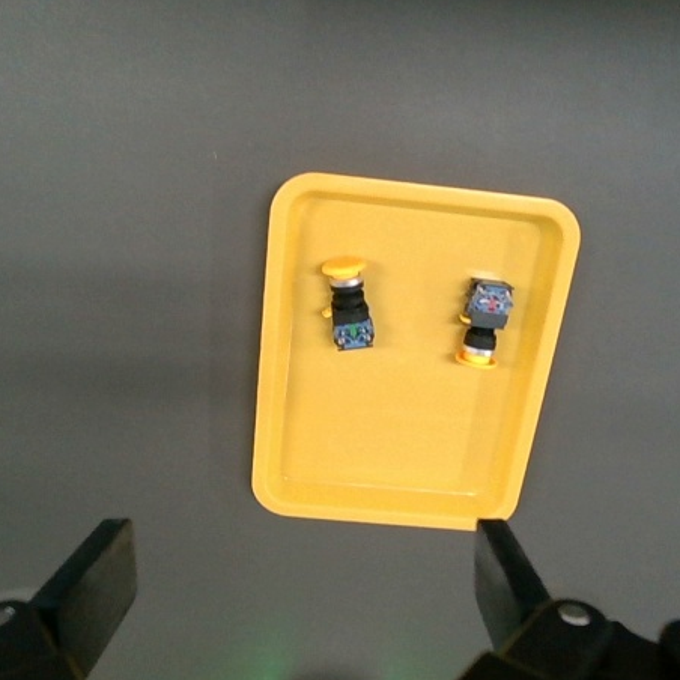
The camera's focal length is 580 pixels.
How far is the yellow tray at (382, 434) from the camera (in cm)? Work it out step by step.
True size ~ 26.5 cm
Opposite edges: (261, 339), (549, 370)
Apparent size = sqrt((549 - 261)**2 + (370 - 339)**2) = 290 px
Depth = focal length * true size / apparent size = 580 * 26.5 / 290 = 53.0 cm
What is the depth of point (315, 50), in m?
0.47
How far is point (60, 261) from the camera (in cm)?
52.9
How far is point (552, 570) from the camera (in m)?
0.64
